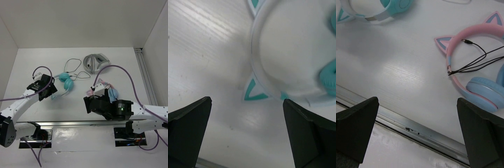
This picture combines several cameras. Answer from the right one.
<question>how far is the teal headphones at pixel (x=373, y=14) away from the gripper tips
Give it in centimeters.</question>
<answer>29.2</answer>
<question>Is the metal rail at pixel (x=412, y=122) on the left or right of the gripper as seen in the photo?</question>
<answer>left</answer>
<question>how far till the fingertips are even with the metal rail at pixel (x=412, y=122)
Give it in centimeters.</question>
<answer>6.1</answer>
